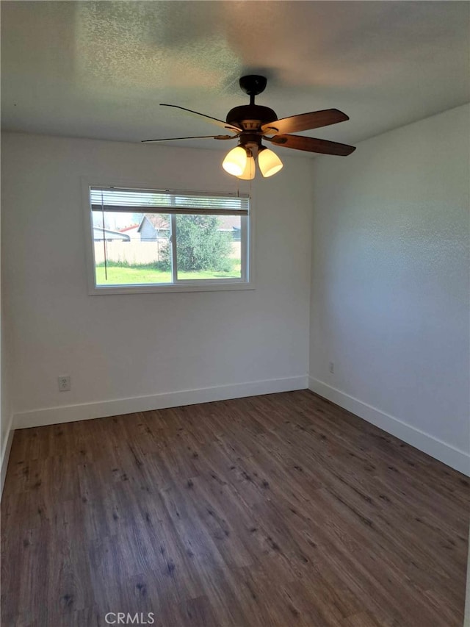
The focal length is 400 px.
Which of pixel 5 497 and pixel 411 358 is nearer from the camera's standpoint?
pixel 5 497

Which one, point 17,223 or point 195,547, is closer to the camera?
point 195,547

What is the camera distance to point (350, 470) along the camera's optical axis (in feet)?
9.00

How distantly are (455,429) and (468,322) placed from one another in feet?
2.44

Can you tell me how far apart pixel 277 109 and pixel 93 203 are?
1.72 meters

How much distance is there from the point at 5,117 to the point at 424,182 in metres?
2.95

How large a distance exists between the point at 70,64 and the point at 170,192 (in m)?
1.70

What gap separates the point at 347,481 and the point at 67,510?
1.73m

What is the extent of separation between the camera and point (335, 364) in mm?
3945

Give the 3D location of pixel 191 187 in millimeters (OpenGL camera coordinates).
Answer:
(-400, 1151, -3672)

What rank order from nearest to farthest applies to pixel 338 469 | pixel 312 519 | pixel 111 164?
pixel 312 519
pixel 338 469
pixel 111 164

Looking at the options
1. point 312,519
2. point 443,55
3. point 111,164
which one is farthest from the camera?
point 111,164

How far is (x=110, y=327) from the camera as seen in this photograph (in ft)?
11.7

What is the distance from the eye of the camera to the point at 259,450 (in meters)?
3.02

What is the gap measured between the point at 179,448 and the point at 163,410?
765mm

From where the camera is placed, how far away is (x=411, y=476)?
265 cm

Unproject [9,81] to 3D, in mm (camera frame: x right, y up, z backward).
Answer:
(-1198, 1231, -2125)

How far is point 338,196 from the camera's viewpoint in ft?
12.2

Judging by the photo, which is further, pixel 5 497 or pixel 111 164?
pixel 111 164

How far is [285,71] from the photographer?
204 centimetres

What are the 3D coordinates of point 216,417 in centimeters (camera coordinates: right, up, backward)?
(-17, -94, -363)

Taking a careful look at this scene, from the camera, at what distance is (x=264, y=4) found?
1.48 metres

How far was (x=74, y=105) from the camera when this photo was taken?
2516 millimetres
